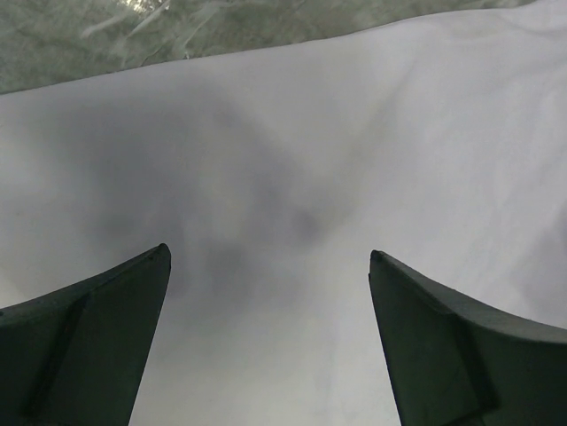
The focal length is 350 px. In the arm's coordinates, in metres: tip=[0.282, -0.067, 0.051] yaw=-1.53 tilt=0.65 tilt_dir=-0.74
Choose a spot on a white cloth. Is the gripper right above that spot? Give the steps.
White cloth: at (408, 139)
Going straight down, the gripper lands at: (235, 219)
Gap right in the picture ≈ 0.112 m
Gap up in the picture ≈ 0.032 m
Picture right, in the arm's axes = (cos(yaw), sin(yaw)) = (cos(-1.53), sin(-1.53)) = (0.041, -0.999)
Picture up, in the arm's axes = (-sin(yaw), cos(yaw)) = (0.999, 0.041)
Move = gap right × picture right + gap up × picture up = 0.112 × (0.041, -0.999) + 0.032 × (0.999, 0.041) = (0.037, -0.111) m
Goal = tip + move = (0.282, -0.067) + (0.037, -0.111) = (0.319, -0.178) m
Length of the move = √(0.037² + (-0.111)²) = 0.117 m
Lined up (within 0.02 m)? 0.117 ≥ 0.02, so no
